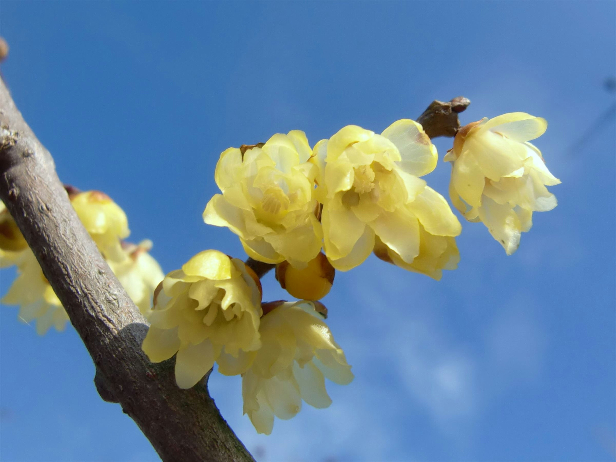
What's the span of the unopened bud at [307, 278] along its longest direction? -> 1.0 cm
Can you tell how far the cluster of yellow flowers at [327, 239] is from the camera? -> 10.8 cm
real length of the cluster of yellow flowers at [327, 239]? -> 7.8 cm
